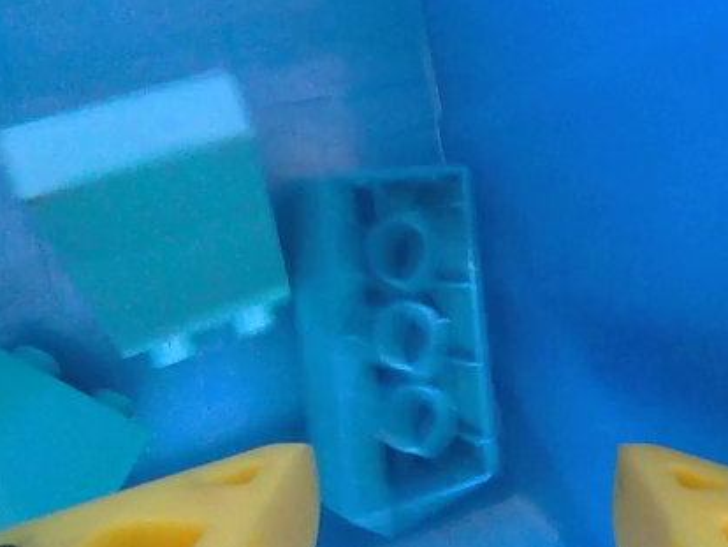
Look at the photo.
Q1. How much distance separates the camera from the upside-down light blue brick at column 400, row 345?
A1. ~132 mm

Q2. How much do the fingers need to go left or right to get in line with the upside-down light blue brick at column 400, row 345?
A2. 12 mm left

